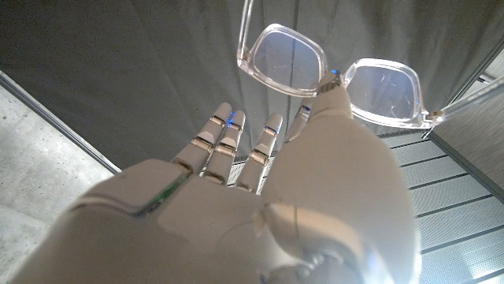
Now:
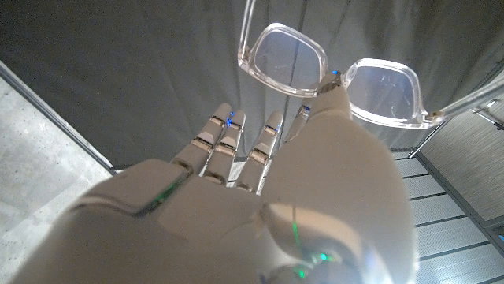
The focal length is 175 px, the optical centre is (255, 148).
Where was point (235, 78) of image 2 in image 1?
[236, 77]
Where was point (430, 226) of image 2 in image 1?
[455, 209]
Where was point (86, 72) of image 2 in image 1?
[94, 87]
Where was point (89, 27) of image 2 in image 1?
[93, 42]
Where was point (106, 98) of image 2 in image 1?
[115, 110]
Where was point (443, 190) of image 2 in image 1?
[464, 171]
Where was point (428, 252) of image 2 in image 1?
[455, 237]
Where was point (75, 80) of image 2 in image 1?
[85, 95]
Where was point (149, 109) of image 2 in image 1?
[155, 116]
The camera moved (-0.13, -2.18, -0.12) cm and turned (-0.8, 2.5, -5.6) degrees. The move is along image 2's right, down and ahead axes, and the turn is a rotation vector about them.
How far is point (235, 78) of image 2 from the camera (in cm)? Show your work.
In image 1: (236, 77)
Lens distortion: small, but non-square pixels can throw off triangulation
Depth ~ 53.6 cm
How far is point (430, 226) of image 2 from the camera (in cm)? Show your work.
In image 1: (455, 209)
Lens distortion: small, but non-square pixels can throw off triangulation
Depth ~ 127.9 cm
